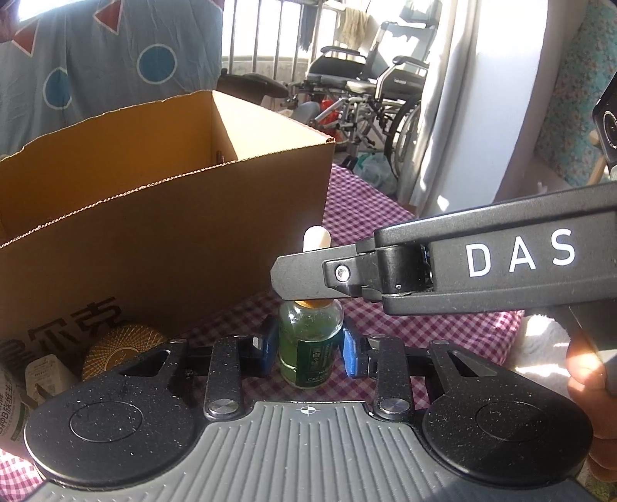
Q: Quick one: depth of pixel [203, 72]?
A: Pixel [203, 72] lies at roughly 46.3 inches from the camera.
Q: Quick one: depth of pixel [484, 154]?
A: Pixel [484, 154] lies at roughly 32.8 inches from the camera.
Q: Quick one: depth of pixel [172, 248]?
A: Pixel [172, 248] lies at roughly 5.3 inches from the camera.
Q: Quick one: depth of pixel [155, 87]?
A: Pixel [155, 87] lies at roughly 42.4 inches from the camera.
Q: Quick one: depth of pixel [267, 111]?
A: Pixel [267, 111] lies at roughly 8.2 inches from the camera.
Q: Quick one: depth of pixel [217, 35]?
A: Pixel [217, 35] lies at roughly 42.7 inches from the camera.
